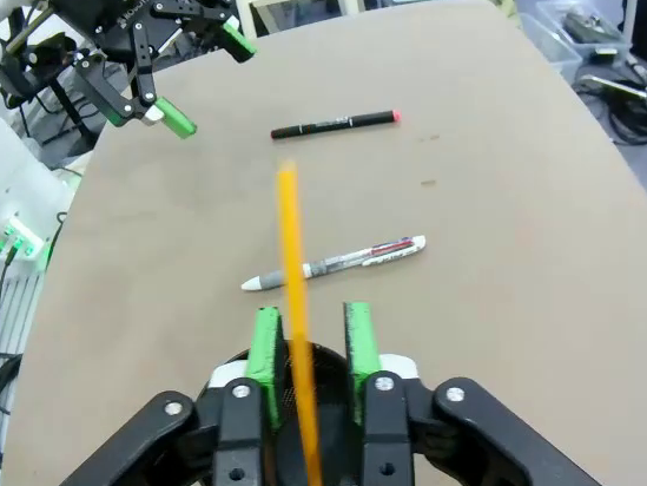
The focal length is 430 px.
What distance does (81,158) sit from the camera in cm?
121.9

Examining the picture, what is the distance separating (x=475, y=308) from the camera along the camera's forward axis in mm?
278

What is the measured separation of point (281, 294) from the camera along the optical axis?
1.051 feet

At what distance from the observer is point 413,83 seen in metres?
0.453

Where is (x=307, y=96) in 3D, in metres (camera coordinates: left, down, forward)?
(0.019, -0.172, 0.482)

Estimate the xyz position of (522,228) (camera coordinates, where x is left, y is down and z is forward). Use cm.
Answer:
(-15.4, -1.1, 30.7)

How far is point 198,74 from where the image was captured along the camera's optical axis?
593mm

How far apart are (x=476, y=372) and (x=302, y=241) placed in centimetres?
17.2

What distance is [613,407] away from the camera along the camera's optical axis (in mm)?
210

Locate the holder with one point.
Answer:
(334,409)

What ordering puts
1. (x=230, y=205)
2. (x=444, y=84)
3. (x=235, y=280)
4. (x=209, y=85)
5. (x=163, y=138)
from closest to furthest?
(x=235, y=280) → (x=230, y=205) → (x=444, y=84) → (x=163, y=138) → (x=209, y=85)

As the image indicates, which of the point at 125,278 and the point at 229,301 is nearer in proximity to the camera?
the point at 229,301

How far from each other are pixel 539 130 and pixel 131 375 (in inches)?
16.66

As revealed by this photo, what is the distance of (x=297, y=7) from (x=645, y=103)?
6.658ft

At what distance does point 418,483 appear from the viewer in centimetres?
21.7

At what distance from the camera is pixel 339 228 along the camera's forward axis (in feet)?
1.143

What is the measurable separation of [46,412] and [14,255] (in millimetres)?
436

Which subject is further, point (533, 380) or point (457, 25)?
point (457, 25)
